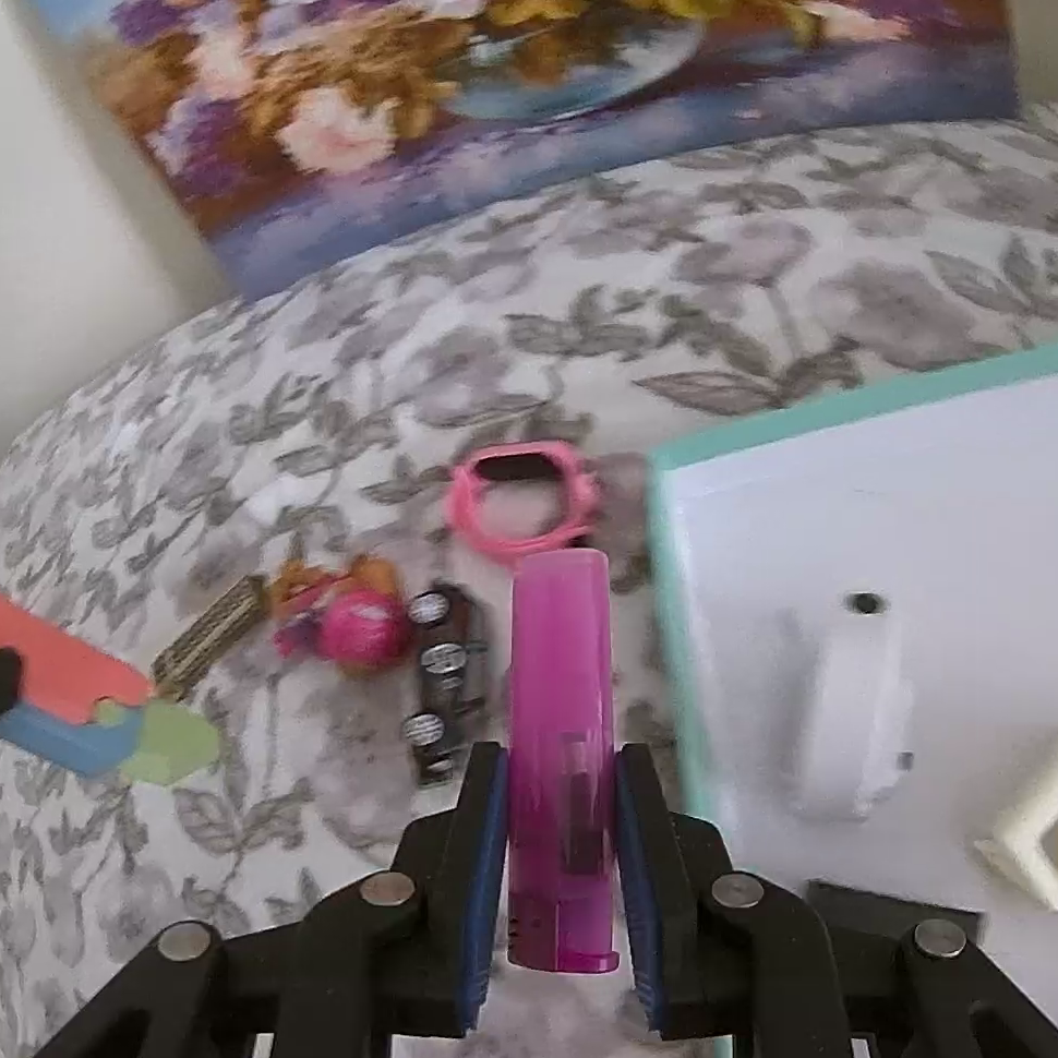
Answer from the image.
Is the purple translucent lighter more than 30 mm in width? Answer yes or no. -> No
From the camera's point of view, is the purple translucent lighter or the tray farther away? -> The tray
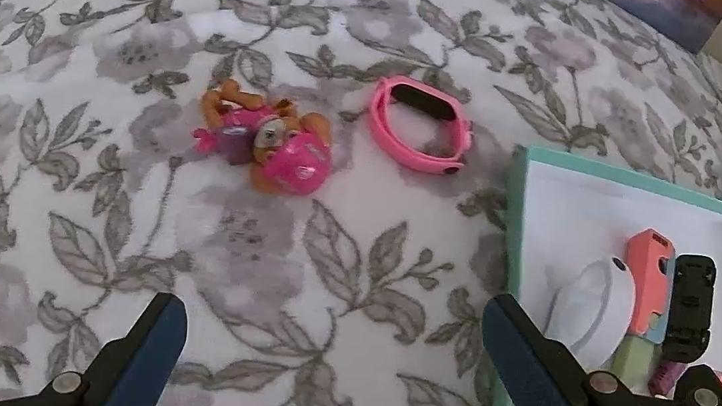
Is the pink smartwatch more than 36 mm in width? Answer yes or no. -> Yes
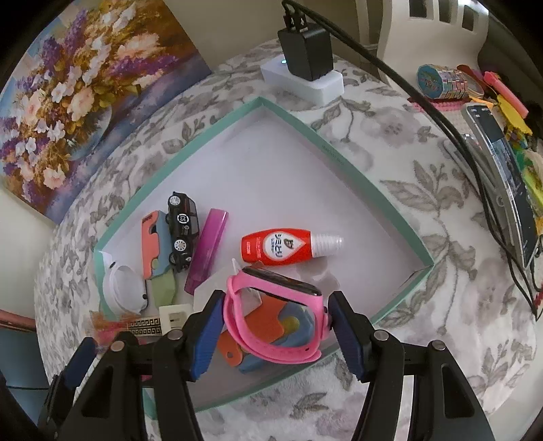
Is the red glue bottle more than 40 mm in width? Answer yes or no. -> No
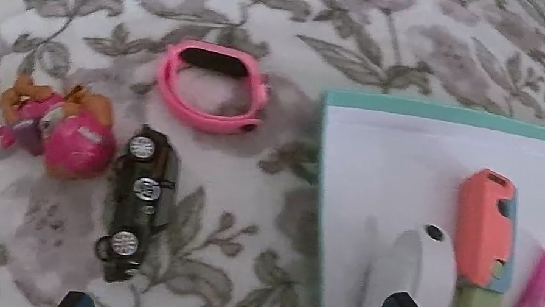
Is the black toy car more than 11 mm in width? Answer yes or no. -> Yes
